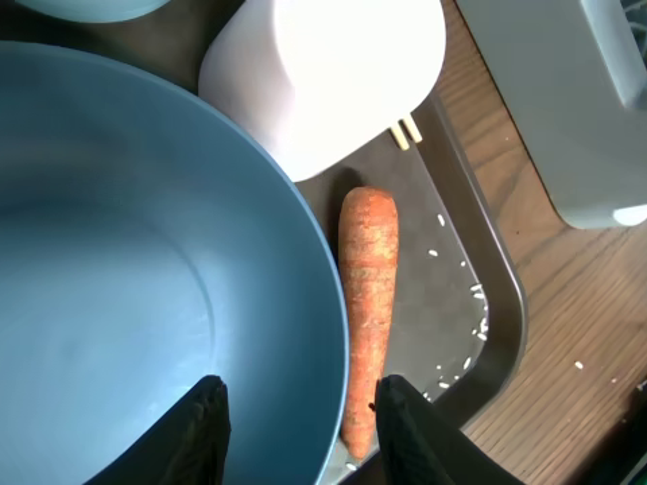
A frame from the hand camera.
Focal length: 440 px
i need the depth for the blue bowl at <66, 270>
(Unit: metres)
Approximately 0.165 m
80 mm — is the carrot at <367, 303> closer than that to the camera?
No
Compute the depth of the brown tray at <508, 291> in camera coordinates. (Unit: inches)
Approximately 9.5 in
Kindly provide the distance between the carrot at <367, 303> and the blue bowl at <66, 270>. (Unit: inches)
Approximately 4.9 in
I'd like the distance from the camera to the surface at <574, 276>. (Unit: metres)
Approximately 0.281 m
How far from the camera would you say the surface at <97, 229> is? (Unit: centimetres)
Approximately 16.9 cm
